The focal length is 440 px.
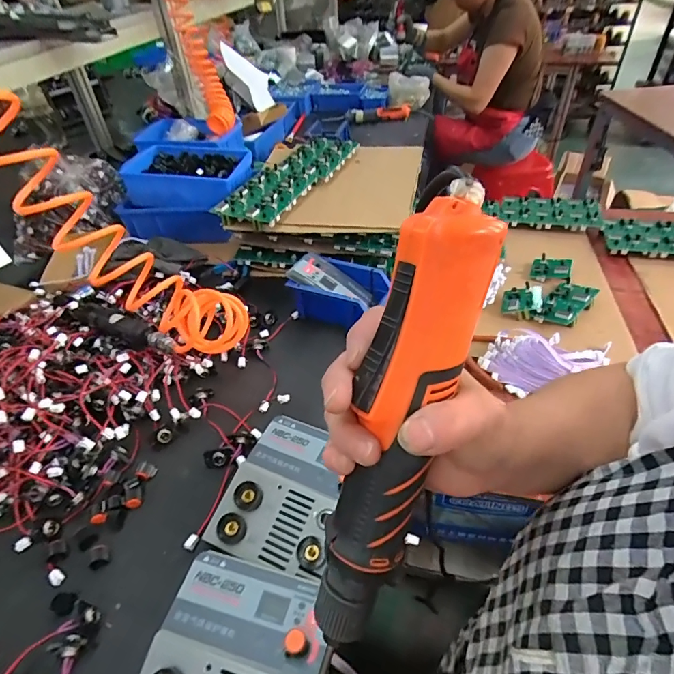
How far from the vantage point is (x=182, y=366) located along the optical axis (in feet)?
2.210

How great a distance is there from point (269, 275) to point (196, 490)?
1.517 ft

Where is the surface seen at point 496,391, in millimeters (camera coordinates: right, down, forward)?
(244, 84, 673)

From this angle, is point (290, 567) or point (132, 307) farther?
point (132, 307)

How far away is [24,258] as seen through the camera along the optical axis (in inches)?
38.88

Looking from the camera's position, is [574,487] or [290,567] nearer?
[574,487]

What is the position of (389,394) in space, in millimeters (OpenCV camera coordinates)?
(23, 25, 193)

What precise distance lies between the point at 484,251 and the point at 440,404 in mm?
67

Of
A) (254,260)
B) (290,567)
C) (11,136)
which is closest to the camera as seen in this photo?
(290,567)

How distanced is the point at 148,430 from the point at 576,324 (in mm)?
696

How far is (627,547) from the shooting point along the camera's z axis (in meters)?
0.205

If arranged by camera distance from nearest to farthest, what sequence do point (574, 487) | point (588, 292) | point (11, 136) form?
point (574, 487)
point (588, 292)
point (11, 136)

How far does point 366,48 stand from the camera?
2.310 meters

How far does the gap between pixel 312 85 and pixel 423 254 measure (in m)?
1.772

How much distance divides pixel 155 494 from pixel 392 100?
1625mm

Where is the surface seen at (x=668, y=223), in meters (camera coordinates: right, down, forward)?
(0.716, -0.246, 0.948)

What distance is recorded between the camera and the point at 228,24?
7.055 feet

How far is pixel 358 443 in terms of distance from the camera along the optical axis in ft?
0.641

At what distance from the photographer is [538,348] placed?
2.198ft

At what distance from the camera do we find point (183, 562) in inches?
18.78

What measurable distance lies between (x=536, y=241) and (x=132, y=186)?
886 mm

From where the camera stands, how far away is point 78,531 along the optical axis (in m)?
0.497

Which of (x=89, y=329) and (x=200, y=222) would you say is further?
(x=200, y=222)
